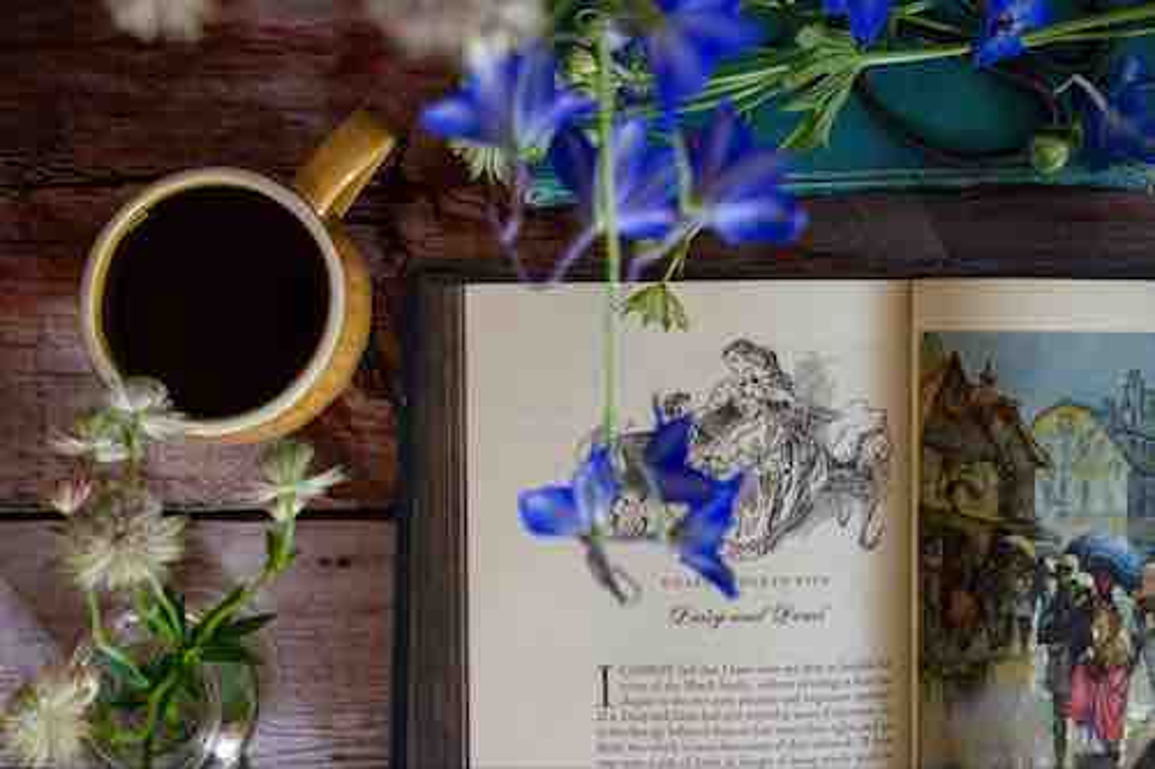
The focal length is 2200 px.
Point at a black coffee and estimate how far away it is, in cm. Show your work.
Location: (215, 299)
Edges: (174, 400), (266, 197)
Size in the image = √((266 - 174)² + (400 - 197)²) = 223 px
Real size ≈ 7.2 cm
Depth = focal length · real size / size in the image = 2200 · 7.2 / 223 = 71.0 cm
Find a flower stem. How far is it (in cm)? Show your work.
Location: (608, 220)
Edges: (604, 31), (608, 442)
Size in the image = √((608 - 604)² + (442 - 31)²) = 411 px
Real size ≈ 10.6 cm
Depth = focal length · real size / size in the image = 2200 · 10.6 / 411 = 56.7 cm
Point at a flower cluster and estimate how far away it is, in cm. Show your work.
Location: (671, 490)
Edges: (520, 497), (733, 511)
Size in the image = √((733 - 520)² + (511 - 497)²) = 213 px
Real size ≈ 5.8 cm
Depth = focal length · real size / size in the image = 2200 · 5.8 / 213 = 59.9 cm
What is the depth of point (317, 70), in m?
0.76
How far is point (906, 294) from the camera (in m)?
0.73
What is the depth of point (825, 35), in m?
0.70
